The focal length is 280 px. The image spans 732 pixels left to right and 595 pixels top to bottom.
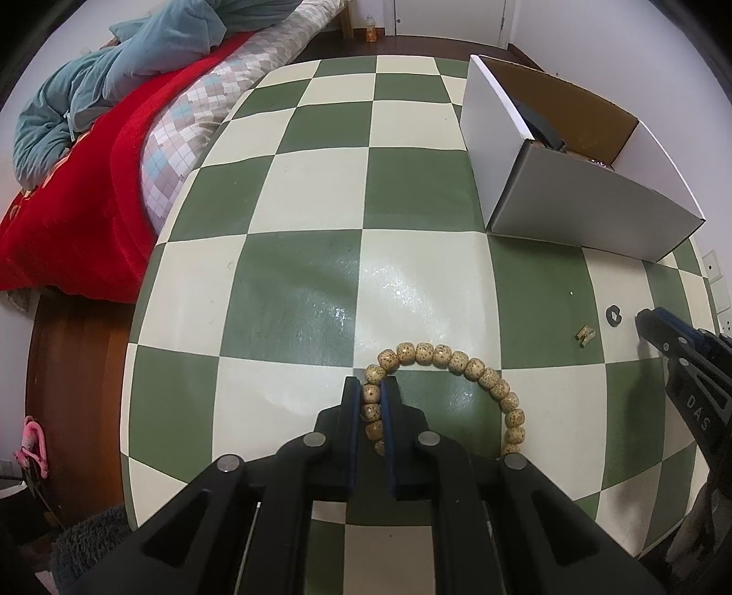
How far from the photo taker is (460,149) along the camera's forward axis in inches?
7.29

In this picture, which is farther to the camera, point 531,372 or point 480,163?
point 480,163

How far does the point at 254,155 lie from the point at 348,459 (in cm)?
23.3

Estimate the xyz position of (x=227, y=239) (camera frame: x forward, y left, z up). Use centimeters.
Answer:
(16.8, 9.6, 4.8)

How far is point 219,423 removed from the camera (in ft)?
0.42

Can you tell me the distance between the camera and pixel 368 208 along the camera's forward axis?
16.8 centimetres

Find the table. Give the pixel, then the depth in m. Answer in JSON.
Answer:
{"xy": [298, 311], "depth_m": 0.148}

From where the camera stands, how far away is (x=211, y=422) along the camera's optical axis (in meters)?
0.13

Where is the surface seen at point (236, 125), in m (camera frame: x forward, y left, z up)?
(0.221, 0.138, 0.194)

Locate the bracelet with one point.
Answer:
[458, 362]

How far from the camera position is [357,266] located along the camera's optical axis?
0.15 meters

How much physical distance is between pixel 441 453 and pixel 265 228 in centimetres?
16.2

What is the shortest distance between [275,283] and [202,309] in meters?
0.05

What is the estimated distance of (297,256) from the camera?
160mm

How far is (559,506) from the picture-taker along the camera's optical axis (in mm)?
43

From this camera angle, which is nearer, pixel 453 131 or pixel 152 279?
pixel 152 279

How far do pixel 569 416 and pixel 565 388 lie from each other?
1.6 centimetres

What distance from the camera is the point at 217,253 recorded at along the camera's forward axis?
0.17 metres

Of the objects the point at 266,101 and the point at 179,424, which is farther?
the point at 266,101
